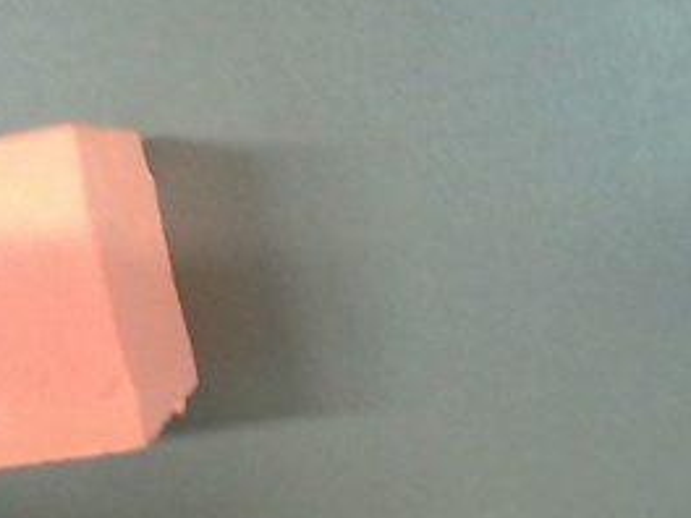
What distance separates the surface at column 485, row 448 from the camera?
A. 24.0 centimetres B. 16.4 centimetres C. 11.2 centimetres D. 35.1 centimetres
A.
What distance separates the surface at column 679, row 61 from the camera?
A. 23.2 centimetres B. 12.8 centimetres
A.
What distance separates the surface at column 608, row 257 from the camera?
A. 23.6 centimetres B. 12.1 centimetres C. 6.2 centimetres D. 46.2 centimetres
A.
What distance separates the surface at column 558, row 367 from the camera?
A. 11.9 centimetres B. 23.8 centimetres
B.
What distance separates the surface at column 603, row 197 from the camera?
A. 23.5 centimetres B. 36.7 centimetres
A.
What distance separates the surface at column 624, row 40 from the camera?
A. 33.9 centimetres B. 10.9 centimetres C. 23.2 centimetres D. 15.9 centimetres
C.
